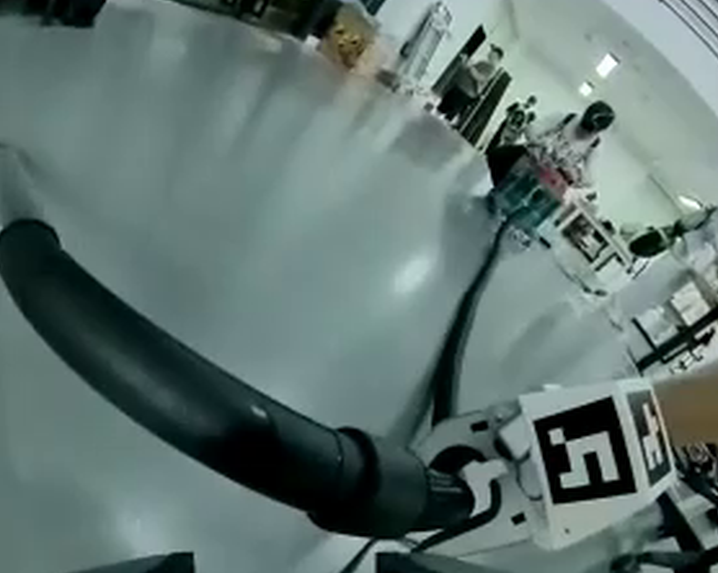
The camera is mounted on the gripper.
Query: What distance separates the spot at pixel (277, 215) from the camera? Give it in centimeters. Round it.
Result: The depth is 79 centimeters.
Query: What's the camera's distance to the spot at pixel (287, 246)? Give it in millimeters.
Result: About 734 millimeters.
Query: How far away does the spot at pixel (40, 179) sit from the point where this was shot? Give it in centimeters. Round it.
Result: That's 47 centimeters.
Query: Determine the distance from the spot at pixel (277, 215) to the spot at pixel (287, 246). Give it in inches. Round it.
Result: Around 4 inches.
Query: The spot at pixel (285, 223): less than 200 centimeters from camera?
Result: Yep.
